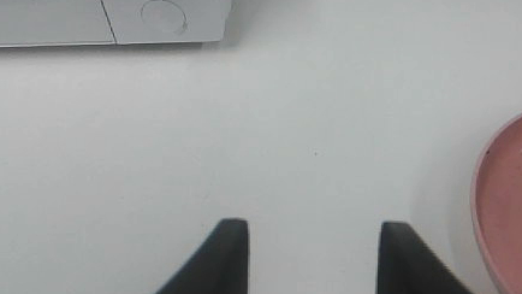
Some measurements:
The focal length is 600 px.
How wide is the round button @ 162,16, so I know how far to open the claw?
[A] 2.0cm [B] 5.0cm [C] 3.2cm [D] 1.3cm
[C] 3.2cm
